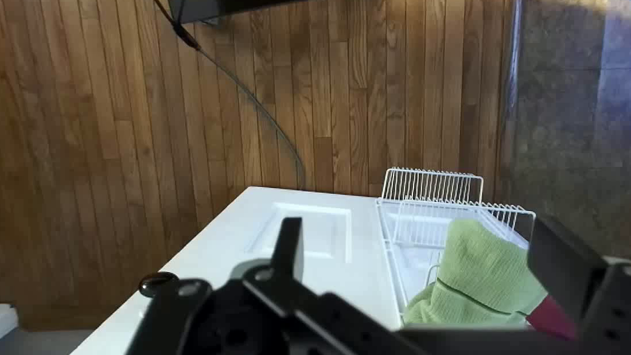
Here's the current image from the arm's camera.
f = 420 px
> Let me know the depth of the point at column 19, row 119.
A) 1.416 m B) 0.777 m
A)
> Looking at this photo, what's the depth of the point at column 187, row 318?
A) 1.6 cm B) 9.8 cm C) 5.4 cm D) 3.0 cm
B)
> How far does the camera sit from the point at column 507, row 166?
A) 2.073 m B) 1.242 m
B)
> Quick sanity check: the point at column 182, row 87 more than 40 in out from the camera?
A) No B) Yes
B)
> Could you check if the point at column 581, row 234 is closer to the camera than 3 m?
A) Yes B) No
A)
